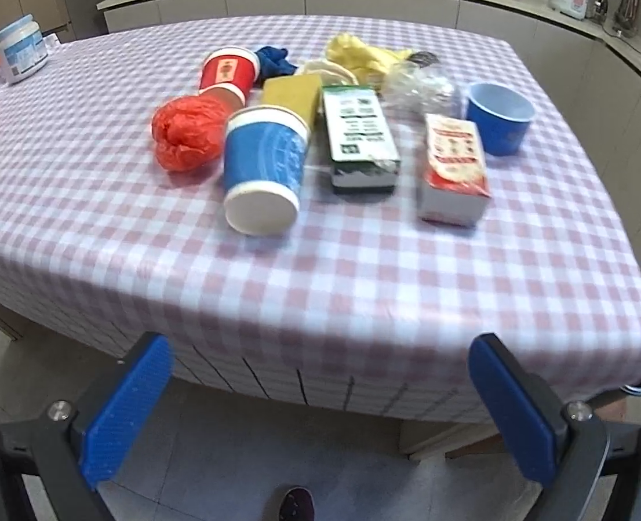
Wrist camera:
At what distance from the camera does the blue cup at x=263, y=169 appear? Tell me briefly.
About 22.7 cm from the camera.
Camera distance of the red carton at x=454, y=166? Tell me briefly.
Looks like 26.1 cm.
Which is closer to the camera if you compare the red cup at x=228, y=70 and the green carton at x=359, y=128? Tell me briefly.
Closer: the green carton
